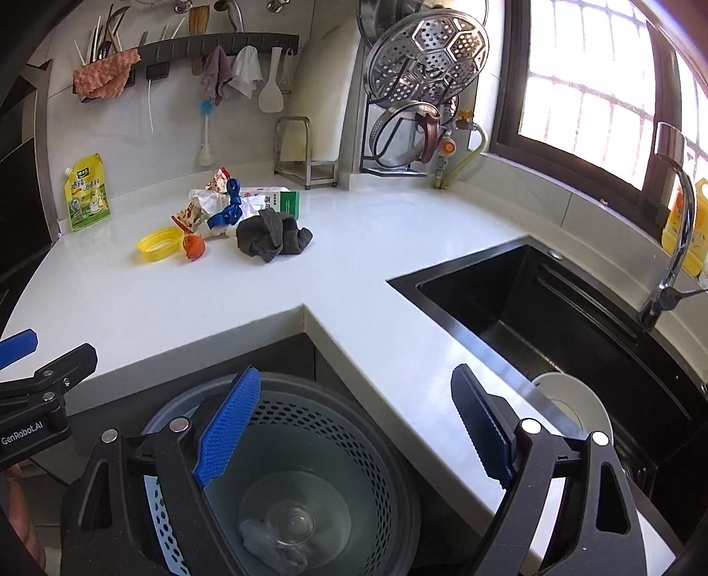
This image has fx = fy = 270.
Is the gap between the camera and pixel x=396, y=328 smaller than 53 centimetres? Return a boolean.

True

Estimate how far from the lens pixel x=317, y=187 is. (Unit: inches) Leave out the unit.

23.3

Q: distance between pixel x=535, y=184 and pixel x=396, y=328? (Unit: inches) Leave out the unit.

22.5

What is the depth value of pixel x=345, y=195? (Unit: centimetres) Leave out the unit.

55.3

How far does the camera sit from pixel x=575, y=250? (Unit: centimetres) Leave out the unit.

46.4

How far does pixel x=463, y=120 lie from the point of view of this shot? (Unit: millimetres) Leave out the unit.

550

